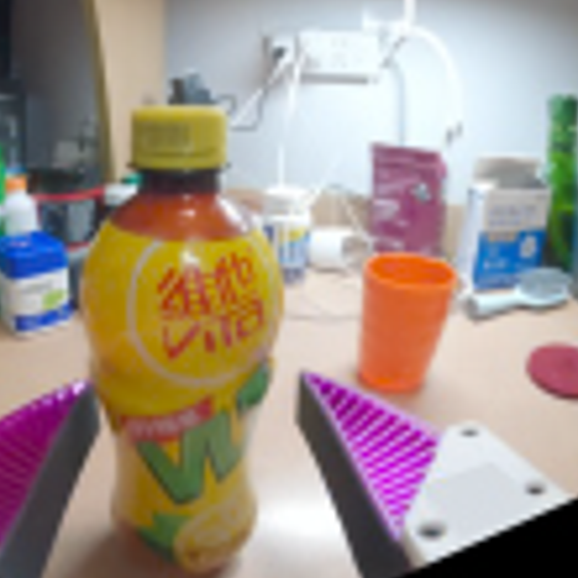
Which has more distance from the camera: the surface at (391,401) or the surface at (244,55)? surface at (244,55)
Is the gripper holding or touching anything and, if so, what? The gripper does not appear to be holding anything, although a drink bottle stands between its open jaws.
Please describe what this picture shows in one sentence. A yellow-labelled drink bottle stands between the open jaws of a gripper on a cluttered tabletop, with an orange cup, a maroon packet and various containers behind it.
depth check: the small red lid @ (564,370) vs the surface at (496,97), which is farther surface at (496,97)
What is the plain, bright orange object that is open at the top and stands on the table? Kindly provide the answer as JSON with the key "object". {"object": "cup"}
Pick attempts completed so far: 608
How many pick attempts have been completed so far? A total of 608 pick attempts have been completed so far.
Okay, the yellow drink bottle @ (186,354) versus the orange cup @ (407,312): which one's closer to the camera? yellow drink bottle
